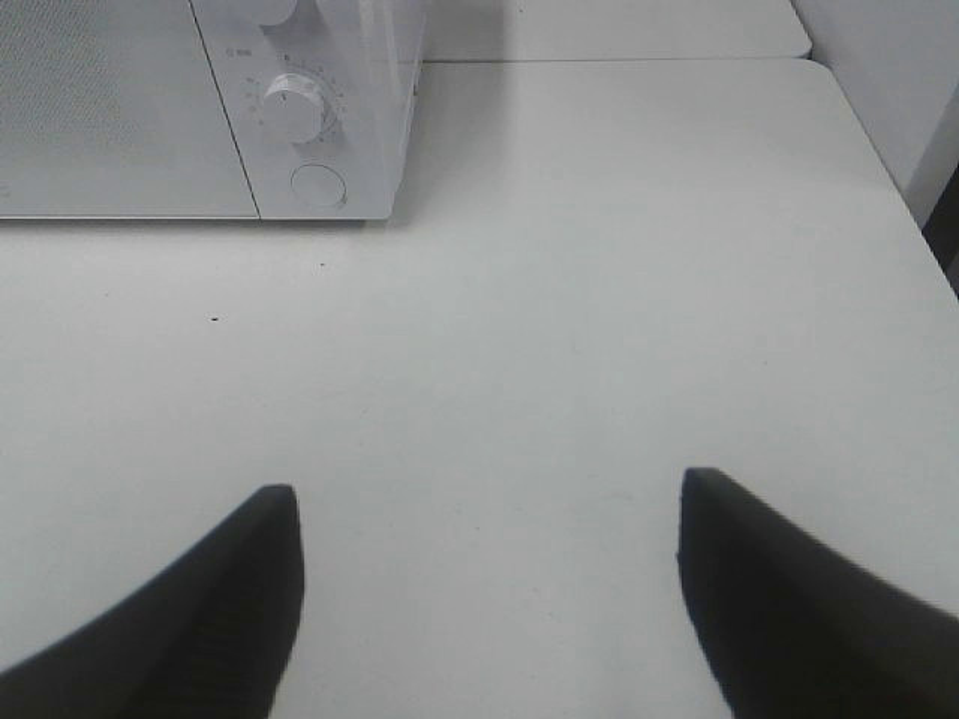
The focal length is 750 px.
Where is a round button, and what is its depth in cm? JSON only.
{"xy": [318, 186], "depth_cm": 49.3}
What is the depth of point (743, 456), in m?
0.41
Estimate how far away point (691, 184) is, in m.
0.56
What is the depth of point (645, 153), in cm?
59.2
